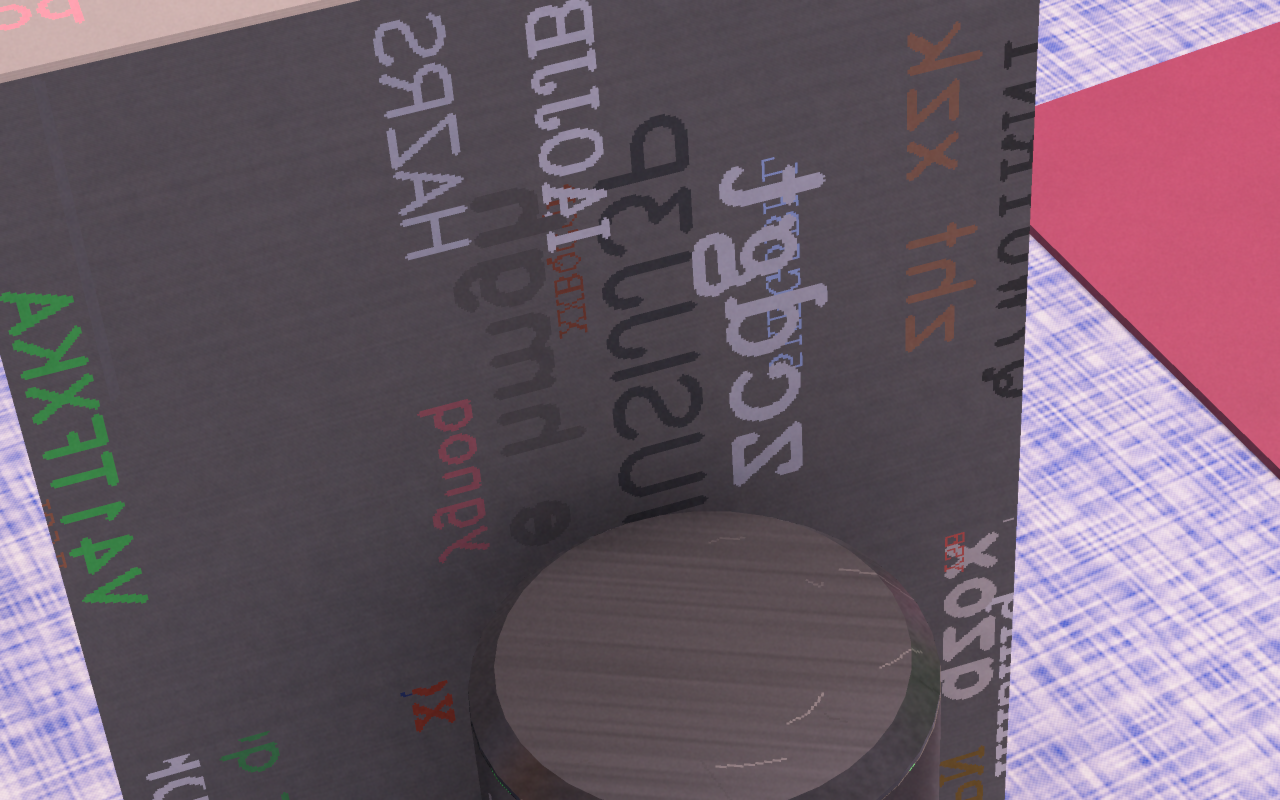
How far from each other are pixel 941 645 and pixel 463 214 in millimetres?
134

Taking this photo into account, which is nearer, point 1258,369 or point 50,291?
point 50,291

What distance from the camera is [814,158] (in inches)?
15.21

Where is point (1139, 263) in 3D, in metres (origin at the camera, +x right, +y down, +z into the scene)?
(0.115, -0.031, 0.628)

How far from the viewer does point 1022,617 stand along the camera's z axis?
549 mm

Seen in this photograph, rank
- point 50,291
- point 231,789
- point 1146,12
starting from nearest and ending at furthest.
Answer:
point 50,291
point 231,789
point 1146,12

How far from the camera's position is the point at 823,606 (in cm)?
38.4

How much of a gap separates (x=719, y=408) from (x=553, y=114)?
63 mm

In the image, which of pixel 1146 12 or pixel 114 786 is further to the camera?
pixel 1146 12

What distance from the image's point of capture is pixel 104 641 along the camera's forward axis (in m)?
0.399

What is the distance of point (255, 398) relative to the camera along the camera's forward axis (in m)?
0.380

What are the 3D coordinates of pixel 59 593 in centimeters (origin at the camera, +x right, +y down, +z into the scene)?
(-12.1, 4.0, 57.1)

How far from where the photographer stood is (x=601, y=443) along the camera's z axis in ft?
1.335

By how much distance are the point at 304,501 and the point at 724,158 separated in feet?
0.258

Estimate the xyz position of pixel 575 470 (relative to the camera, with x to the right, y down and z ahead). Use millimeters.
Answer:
(-10, 11, 409)

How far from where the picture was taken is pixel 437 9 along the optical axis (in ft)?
1.150

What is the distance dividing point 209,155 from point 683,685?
0.096m

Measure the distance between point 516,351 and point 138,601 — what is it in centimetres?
6.6

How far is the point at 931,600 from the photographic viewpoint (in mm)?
453

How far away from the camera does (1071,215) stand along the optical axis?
2.110ft

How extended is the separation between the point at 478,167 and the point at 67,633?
23.0cm

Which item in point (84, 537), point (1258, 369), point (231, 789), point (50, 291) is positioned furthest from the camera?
point (1258, 369)
